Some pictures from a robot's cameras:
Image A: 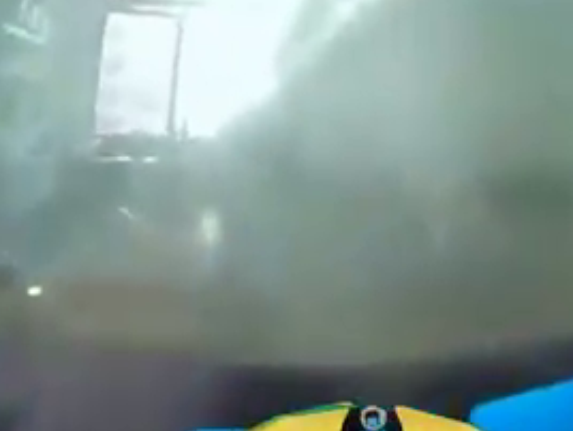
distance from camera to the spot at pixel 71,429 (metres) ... 0.280
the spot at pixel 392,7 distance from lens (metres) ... 0.384
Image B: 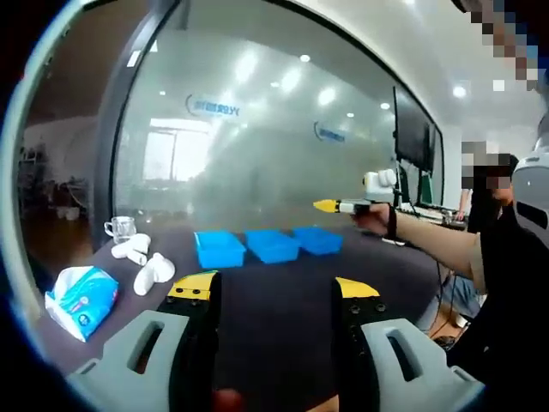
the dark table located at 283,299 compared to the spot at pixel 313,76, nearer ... dark table located at 283,299
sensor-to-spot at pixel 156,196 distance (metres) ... 0.600
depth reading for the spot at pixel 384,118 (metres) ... 1.232
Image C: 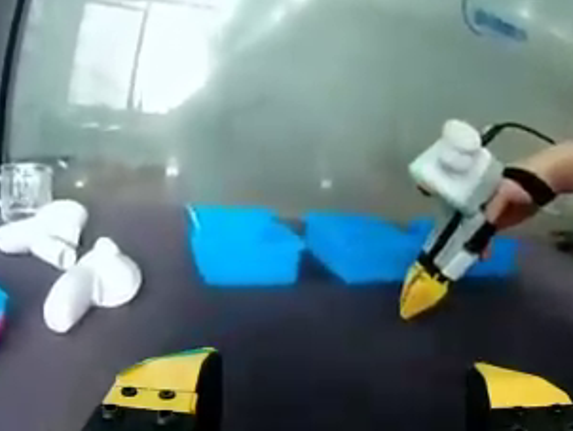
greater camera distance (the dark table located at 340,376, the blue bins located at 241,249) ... blue bins
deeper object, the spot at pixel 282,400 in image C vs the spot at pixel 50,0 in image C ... spot at pixel 50,0 in image C
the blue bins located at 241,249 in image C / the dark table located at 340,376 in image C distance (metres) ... 0.186
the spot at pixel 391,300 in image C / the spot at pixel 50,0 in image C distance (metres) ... 0.749
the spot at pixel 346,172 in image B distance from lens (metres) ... 1.047
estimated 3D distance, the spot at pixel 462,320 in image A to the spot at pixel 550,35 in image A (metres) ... 0.324
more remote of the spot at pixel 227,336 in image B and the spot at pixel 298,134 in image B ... spot at pixel 298,134 in image B
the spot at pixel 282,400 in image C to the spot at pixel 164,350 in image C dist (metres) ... 0.100
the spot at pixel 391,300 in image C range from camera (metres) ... 0.439
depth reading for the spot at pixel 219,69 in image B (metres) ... 0.636
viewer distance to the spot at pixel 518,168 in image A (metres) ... 0.421
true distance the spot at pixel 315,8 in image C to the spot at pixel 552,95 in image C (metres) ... 0.755
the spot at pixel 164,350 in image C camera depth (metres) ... 0.291
